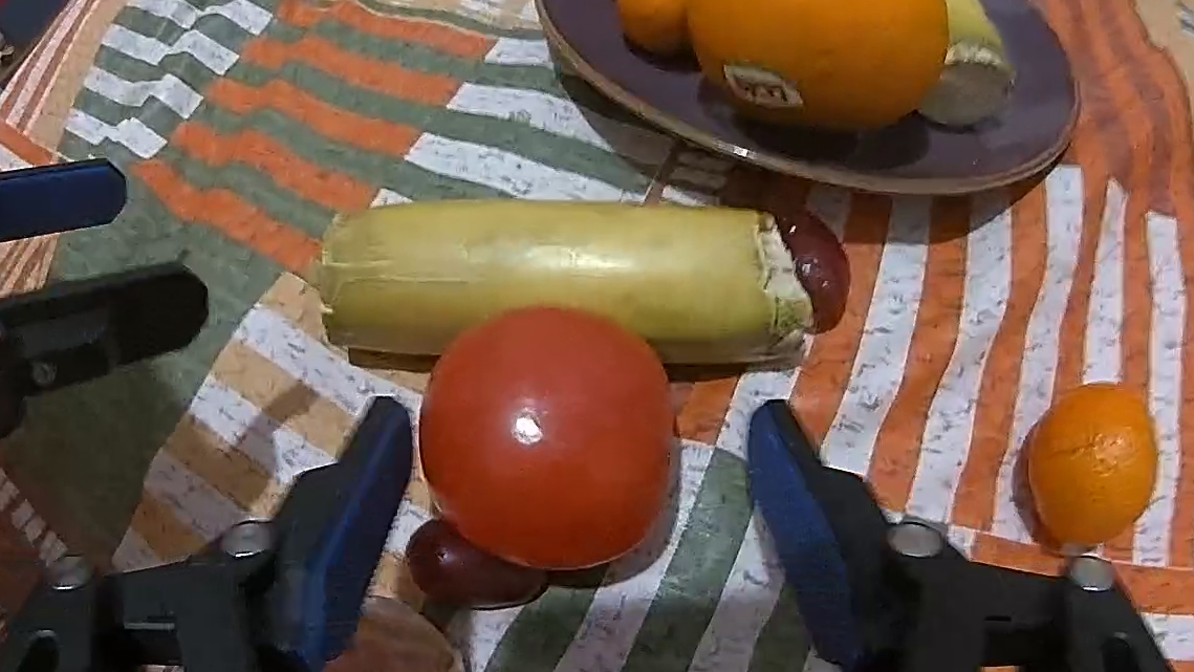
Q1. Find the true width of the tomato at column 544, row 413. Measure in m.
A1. About 0.043 metres.

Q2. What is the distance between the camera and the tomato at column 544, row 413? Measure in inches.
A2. It's 4.0 inches away.

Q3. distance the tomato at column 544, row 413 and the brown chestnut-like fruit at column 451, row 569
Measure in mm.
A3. Close to 43 millimetres.

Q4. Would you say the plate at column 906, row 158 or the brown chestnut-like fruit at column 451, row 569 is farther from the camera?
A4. The plate is the more distant one.

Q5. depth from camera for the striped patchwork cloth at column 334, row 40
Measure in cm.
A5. Roughly 23.0 centimetres from the viewpoint.

